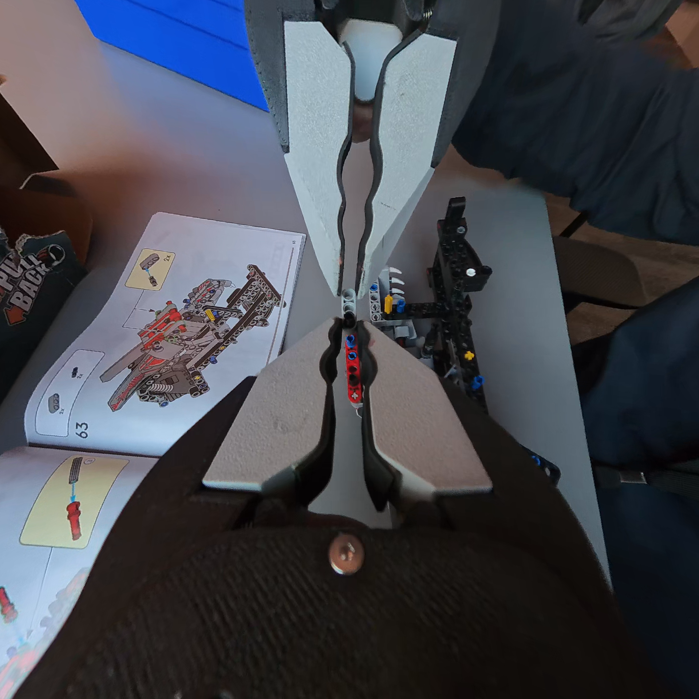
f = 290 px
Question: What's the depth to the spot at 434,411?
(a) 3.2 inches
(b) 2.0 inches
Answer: (a) 3.2 inches

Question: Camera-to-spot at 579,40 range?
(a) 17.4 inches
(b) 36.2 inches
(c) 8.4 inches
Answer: (c) 8.4 inches

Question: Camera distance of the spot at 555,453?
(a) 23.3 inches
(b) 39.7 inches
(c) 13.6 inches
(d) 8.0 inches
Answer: (d) 8.0 inches

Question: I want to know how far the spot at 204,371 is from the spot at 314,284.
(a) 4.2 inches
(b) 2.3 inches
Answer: (a) 4.2 inches

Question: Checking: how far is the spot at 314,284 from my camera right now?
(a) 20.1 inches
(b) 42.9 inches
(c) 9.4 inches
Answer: (c) 9.4 inches

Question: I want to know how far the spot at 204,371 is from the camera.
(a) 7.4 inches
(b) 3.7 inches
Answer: (a) 7.4 inches

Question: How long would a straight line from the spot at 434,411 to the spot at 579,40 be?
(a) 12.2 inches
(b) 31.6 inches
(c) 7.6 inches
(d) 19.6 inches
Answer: (a) 12.2 inches

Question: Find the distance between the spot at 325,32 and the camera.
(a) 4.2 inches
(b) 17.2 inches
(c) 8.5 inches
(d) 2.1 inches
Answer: (a) 4.2 inches

